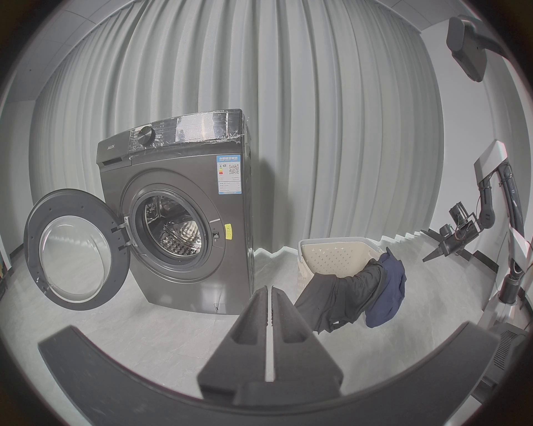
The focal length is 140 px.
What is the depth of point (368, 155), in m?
0.95
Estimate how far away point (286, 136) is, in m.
0.88
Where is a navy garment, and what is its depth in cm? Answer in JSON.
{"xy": [386, 306], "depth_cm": 41.4}
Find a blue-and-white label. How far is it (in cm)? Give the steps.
Position in the image: (228, 164)
Endpoints: (228, 154), (229, 193)
Size in pixels = √((229 - 228)² + (193 - 154)²) = 39 px
Real size ≈ 11.1 cm
Distance = focal length × real size / size in pixels = 140 × 11.1 / 39 = 39.8 cm
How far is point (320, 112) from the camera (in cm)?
83.3
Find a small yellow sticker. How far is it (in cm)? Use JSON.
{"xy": [228, 225], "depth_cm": 44.4}
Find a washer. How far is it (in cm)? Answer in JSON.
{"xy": [173, 221], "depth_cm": 75.6}
